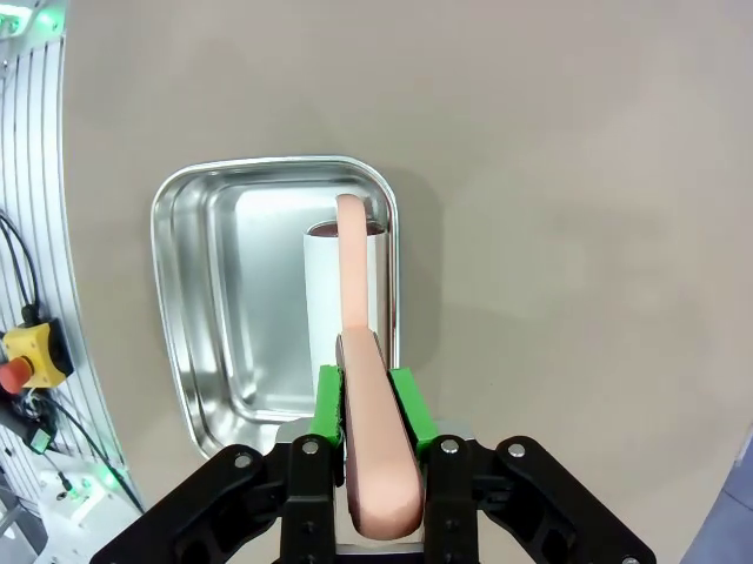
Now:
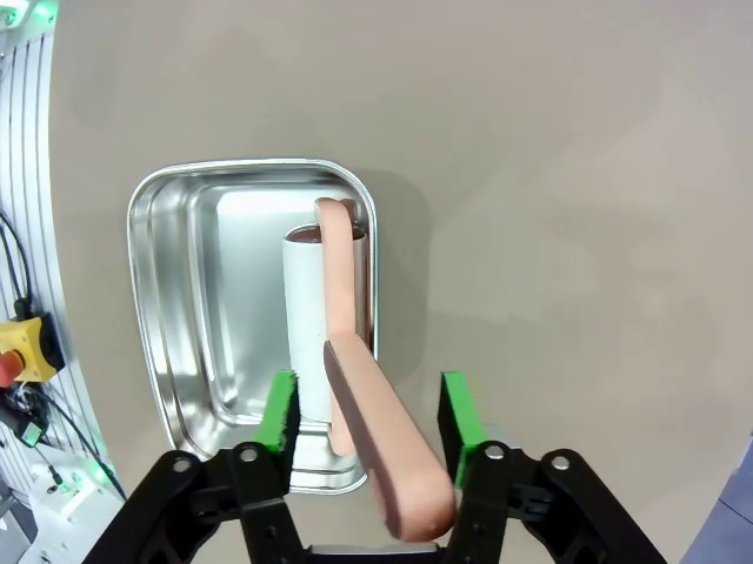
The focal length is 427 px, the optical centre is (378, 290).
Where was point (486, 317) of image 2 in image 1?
[499, 308]
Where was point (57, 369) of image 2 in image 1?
[65, 375]
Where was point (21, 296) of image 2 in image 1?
[29, 303]
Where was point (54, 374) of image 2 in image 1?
[63, 379]
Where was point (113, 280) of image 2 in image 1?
[130, 281]
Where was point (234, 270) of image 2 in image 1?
[253, 268]
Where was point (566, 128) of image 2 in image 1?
[571, 125]
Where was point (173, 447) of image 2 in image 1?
[196, 444]
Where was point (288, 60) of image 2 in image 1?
[304, 63]
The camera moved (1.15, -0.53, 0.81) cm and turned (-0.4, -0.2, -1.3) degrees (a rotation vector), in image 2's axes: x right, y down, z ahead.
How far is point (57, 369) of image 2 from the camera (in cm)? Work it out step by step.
In image 1: (65, 375)
Lens distortion: too large to triangulate
Estimated depth ≈ 44.0 cm
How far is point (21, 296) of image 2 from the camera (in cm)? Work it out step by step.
In image 1: (29, 303)
Lens distortion: too large to triangulate
Estimated depth ≈ 42.9 cm
